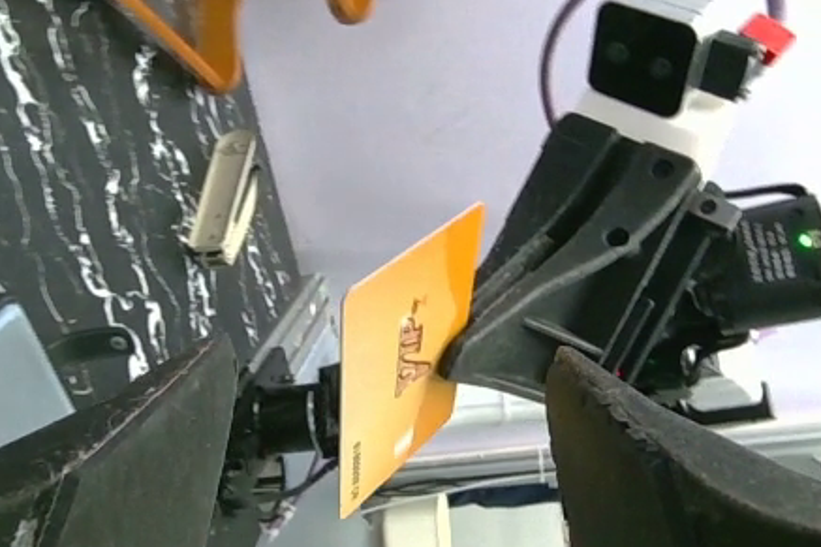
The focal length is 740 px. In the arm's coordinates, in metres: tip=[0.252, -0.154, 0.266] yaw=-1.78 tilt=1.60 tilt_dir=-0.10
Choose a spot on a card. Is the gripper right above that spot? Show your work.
Card: at (406, 350)
Spot straight below the gripper: left of the image
Gap right in the image ~ 0.037 m
Gap up in the image ~ 0.028 m
Image right, in the arm's axes = (cos(yaw), sin(yaw)) = (cos(-1.78), sin(-1.78)) = (-0.208, -0.978)
Image up, in the arm's axes = (-sin(yaw), cos(yaw)) = (0.978, -0.208)
Move = gap right * image right + gap up * image up = 0.037 * (-0.208, -0.978) + 0.028 * (0.978, -0.208) = (0.020, -0.042) m
Target = tip + move = (0.252, -0.154) + (0.020, -0.042) = (0.272, -0.196) m
Distance to move = sqrt(0.020**2 + (-0.042)**2) = 0.047 m
Lined up (within 0.02 m)? 0.047 >= 0.02, so no
